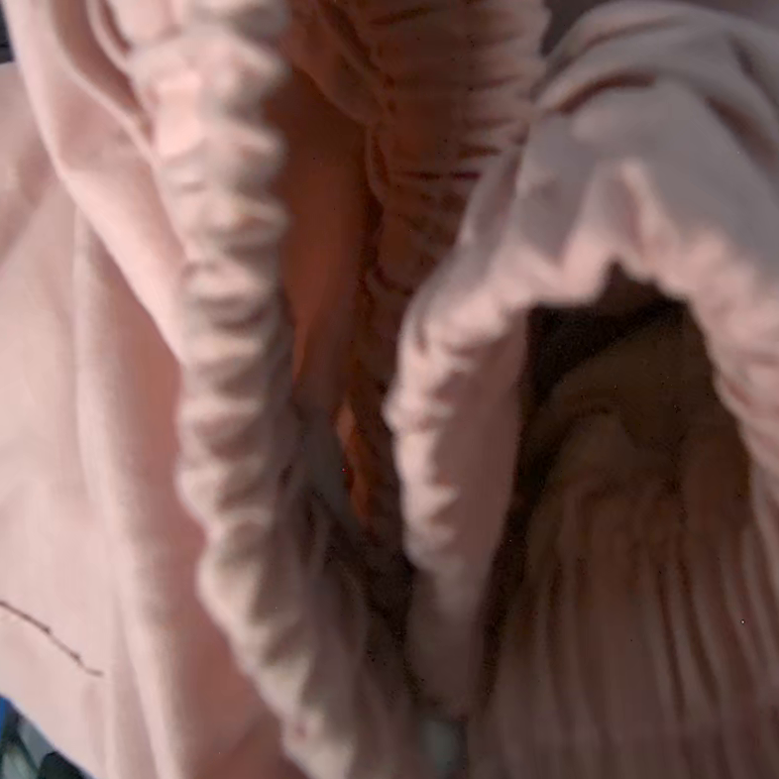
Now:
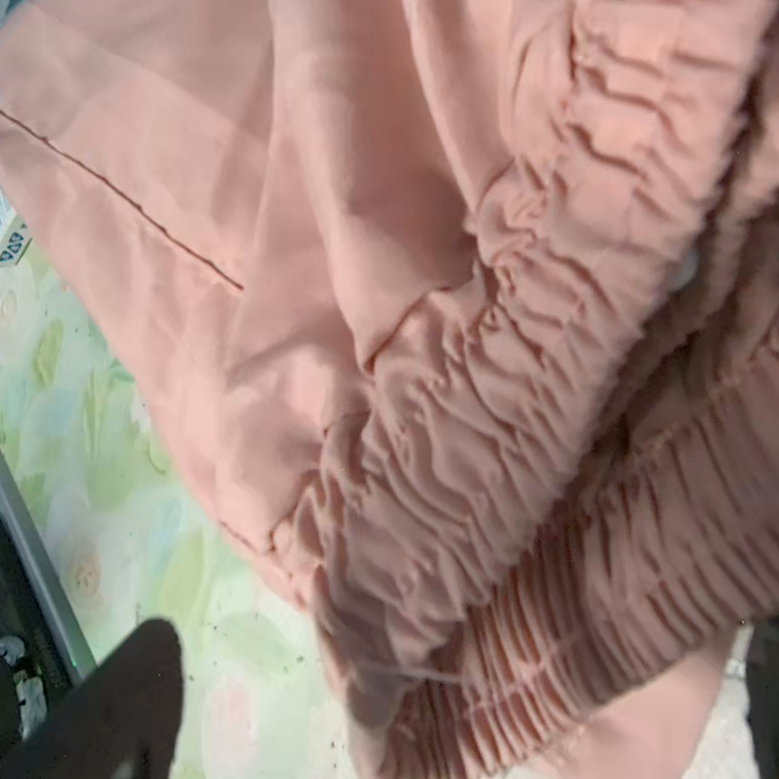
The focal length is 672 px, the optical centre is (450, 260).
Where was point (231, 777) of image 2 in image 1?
out of view
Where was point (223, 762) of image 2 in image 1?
out of view
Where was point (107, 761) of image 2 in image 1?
on the gripper
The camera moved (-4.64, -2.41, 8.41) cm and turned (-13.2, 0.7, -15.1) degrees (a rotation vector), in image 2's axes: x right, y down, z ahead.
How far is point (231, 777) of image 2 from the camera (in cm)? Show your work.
Match in image 1: out of view, so can't triangulate
Estimated depth ≈ 26.2 cm
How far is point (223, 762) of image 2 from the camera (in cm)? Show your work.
Match in image 1: out of view, so can't triangulate
Estimated depth ≈ 26.4 cm
